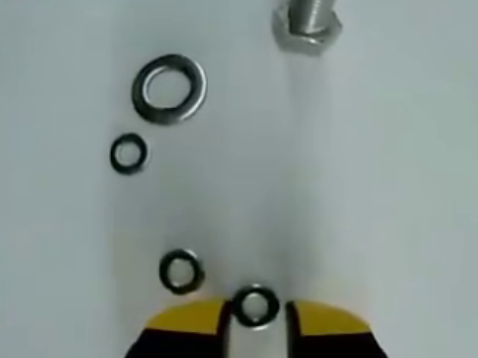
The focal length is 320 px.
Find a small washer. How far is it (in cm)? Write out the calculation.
Pixel: (128, 153)
Edge pixels: (128, 132), (128, 175)
Size in the image = 175 - 132 = 43 px
Physical size ~ 1.9 cm
Distance from the camera = focal length * physical size / size in the image = 320 * 1.9 / 43 = 14.1 cm
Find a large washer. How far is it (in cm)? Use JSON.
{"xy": [169, 88], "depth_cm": 14.3}
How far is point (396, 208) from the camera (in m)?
0.129
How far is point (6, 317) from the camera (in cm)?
11.7
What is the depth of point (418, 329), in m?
0.115
